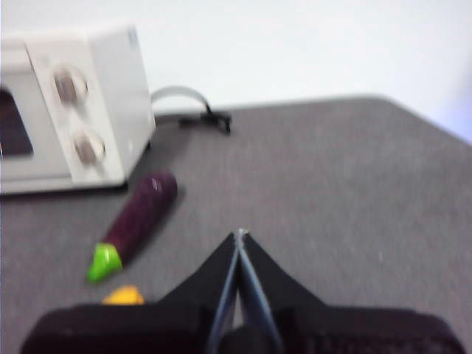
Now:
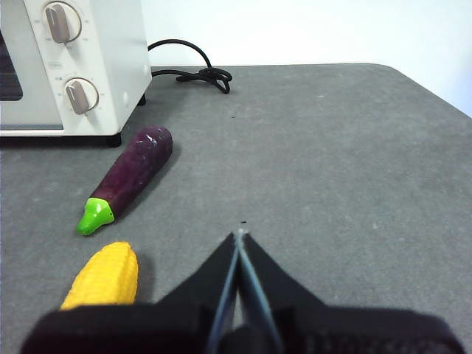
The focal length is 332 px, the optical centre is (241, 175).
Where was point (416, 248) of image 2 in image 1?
[423, 278]
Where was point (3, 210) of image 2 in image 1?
[15, 263]
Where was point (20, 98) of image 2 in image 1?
[31, 156]
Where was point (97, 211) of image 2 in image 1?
[106, 258]
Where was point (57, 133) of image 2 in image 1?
[67, 184]
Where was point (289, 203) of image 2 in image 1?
[293, 239]
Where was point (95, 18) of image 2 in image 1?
[100, 77]
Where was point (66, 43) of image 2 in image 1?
[72, 103]
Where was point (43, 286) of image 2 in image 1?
hidden
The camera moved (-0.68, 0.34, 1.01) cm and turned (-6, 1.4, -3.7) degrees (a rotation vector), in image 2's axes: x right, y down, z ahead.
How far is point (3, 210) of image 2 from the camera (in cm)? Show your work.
Match in image 1: (15, 263)
Lens distortion: small
Corrected for the turn = (15, 263) rotated by (6, -1.4, 3.7) degrees = (3, 213)
Shift in y = 213 − 210 = 3 px, too small to triangulate
Depth by eye ≈ 32.3 cm
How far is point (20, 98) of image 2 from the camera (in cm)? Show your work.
Match in image 1: (31, 156)
Lens distortion: small
Corrected for the turn = (31, 156) rotated by (6, -1.4, 3.7) degrees = (19, 106)
Shift in y = 106 − 98 = 8 px, too small to triangulate
Depth by eye ≈ 37.2 cm
